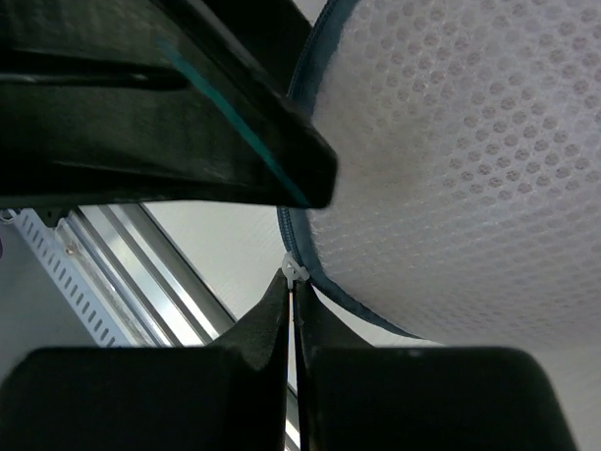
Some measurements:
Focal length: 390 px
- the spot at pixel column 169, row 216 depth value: 31.3cm.
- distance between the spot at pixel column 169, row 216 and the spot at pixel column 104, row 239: 8.6cm.
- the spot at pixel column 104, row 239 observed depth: 35.1cm.
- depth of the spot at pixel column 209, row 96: 6.8cm.
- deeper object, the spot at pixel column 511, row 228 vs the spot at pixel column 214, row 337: The spot at pixel column 214, row 337.
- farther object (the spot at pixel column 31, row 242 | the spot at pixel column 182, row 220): The spot at pixel column 31, row 242.
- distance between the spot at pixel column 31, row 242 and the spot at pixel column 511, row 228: 45.2cm.
